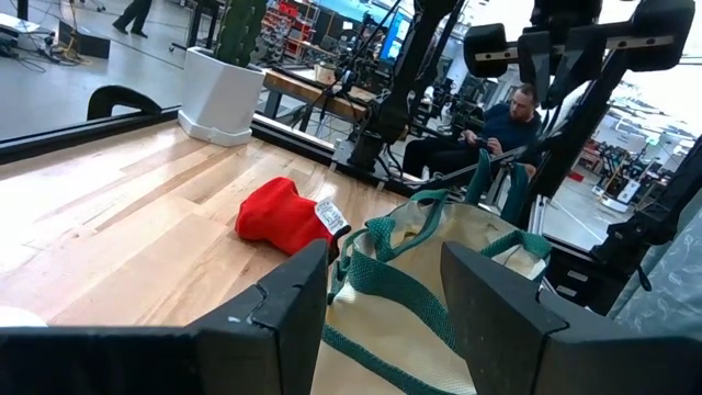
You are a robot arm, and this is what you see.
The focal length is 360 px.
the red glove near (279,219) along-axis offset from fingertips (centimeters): 26.8
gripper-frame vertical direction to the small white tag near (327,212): down
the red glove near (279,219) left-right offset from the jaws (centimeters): left by 9.3
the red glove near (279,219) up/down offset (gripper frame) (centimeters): down by 10.0
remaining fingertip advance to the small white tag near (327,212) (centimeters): 26.6
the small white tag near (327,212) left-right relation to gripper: left
